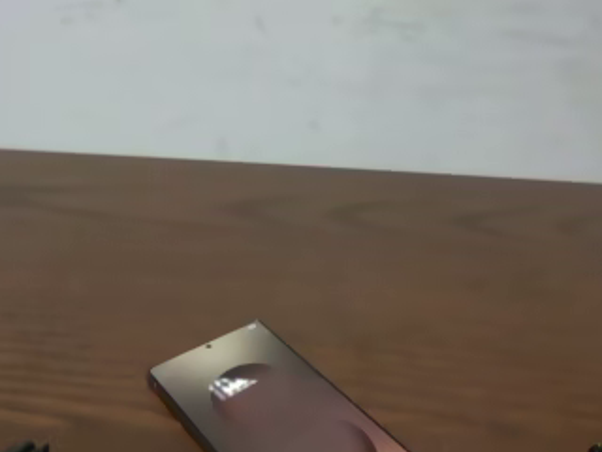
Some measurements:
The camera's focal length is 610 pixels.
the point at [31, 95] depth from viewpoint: 580 millimetres
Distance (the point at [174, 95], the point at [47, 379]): 323 millimetres
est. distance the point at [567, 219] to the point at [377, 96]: 214 millimetres
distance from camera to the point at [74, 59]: 567 millimetres
